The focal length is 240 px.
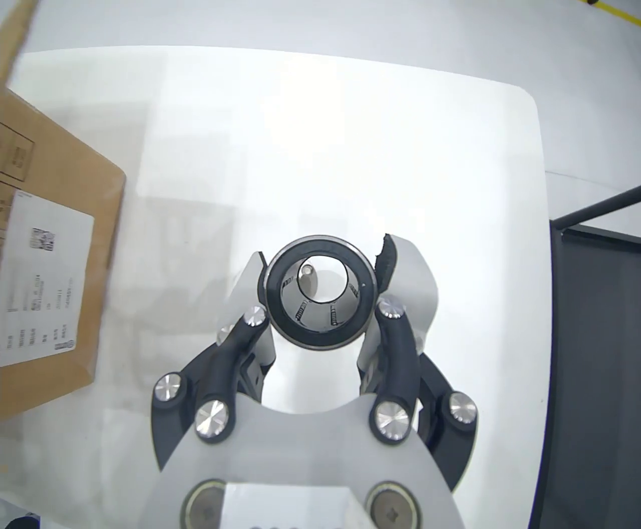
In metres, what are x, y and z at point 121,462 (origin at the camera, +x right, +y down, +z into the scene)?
(-0.193, 0.214, 0.226)

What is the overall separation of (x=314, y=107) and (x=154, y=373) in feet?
1.145

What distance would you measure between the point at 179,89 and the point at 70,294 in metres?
0.266

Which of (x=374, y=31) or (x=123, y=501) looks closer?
(x=123, y=501)

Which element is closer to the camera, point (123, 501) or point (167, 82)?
point (123, 501)

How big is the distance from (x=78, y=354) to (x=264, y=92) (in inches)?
13.80

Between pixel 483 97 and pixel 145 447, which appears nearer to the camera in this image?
pixel 145 447

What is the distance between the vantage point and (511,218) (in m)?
0.265

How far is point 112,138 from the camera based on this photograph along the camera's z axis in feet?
0.937

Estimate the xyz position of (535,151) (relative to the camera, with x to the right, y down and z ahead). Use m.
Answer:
(0.288, -0.132, 0.280)

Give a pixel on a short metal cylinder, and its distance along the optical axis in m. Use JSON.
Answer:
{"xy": [321, 334], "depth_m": 0.101}

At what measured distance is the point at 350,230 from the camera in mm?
264

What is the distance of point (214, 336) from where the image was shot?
24.8cm

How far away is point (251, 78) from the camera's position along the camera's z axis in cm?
29.3

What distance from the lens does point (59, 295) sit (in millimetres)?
199

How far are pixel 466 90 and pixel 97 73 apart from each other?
492 millimetres

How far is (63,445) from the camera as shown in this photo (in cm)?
22.9

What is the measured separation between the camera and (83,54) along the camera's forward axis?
30.4 centimetres
